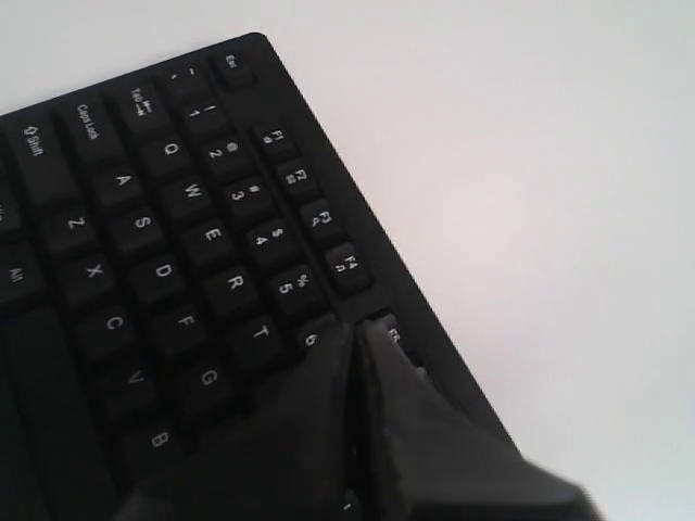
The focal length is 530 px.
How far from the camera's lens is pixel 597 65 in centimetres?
27.0

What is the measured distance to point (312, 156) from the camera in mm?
202

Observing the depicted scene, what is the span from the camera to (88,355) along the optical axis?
161mm

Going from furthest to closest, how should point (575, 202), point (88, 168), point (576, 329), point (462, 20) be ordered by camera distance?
point (462, 20) → point (575, 202) → point (576, 329) → point (88, 168)

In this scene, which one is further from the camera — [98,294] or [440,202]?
[440,202]

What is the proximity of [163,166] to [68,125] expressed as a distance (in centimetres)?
3.8

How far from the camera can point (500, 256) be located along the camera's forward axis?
0.218 metres

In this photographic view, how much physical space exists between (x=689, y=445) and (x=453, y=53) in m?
0.191

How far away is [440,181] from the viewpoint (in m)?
0.229

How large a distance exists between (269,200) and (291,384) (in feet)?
0.363

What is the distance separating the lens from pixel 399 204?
222 millimetres

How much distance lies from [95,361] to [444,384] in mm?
107

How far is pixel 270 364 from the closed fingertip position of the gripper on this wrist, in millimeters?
53

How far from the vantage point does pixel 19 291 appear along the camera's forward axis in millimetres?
168

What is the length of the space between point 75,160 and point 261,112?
6.8cm

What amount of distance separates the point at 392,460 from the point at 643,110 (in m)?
0.258

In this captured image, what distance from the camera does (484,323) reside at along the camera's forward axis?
206mm

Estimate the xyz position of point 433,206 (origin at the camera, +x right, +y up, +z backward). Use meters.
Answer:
(0.037, 0.013, -0.224)

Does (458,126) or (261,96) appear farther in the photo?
(458,126)

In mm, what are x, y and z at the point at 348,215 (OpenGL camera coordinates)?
(1, 8, -192)

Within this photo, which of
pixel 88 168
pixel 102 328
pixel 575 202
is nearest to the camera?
pixel 102 328

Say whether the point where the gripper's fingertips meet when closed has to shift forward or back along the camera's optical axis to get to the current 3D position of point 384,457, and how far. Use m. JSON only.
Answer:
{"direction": "back", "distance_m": 0.055}

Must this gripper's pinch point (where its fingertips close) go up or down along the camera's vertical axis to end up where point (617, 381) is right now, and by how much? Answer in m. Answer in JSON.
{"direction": "down", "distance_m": 0.020}

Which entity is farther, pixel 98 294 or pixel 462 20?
pixel 462 20

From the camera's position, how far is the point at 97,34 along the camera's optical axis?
0.234 meters

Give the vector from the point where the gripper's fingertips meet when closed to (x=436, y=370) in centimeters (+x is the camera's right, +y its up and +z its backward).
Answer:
(2.7, -0.9, -5.2)

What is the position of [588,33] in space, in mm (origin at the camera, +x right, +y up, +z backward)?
(124, 106, -278)
